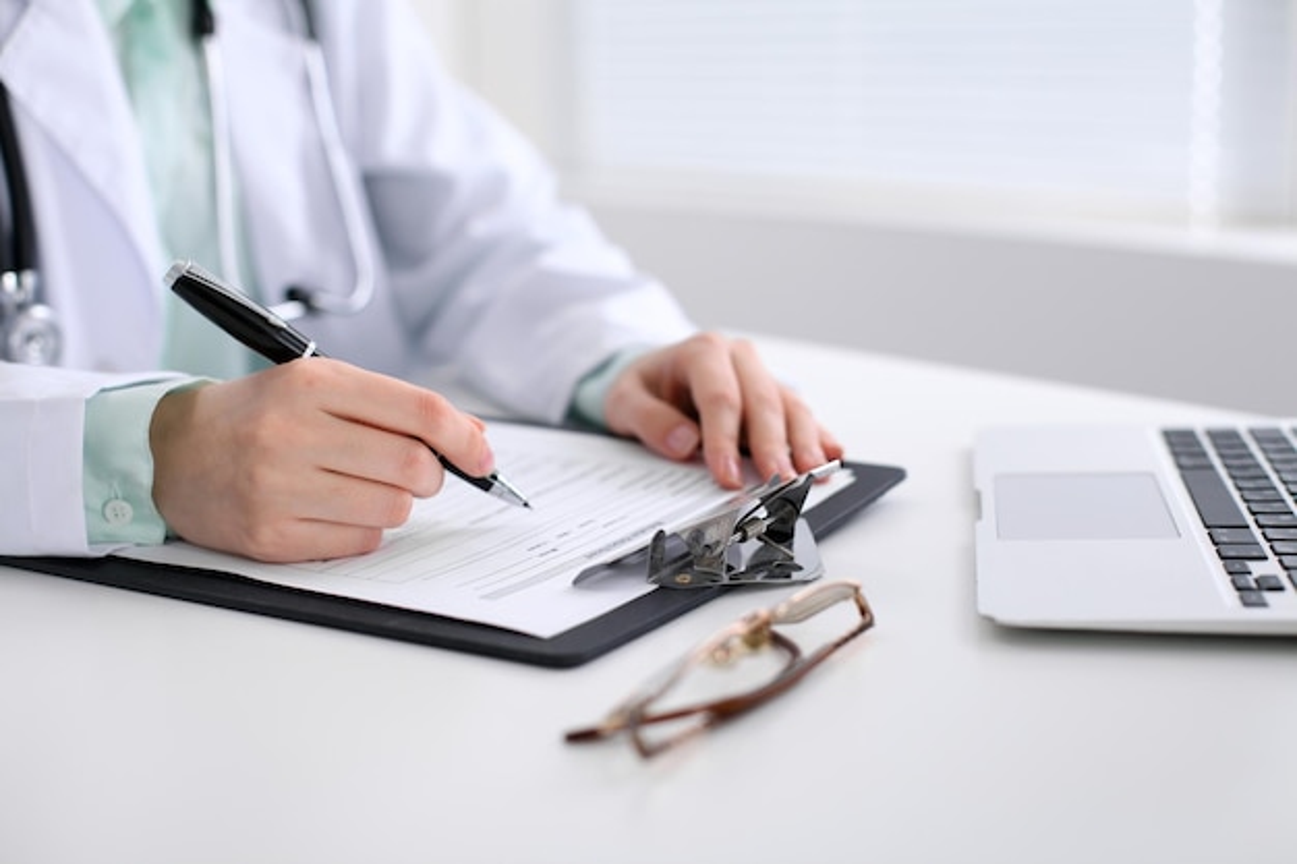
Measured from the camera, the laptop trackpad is 899 mm away.
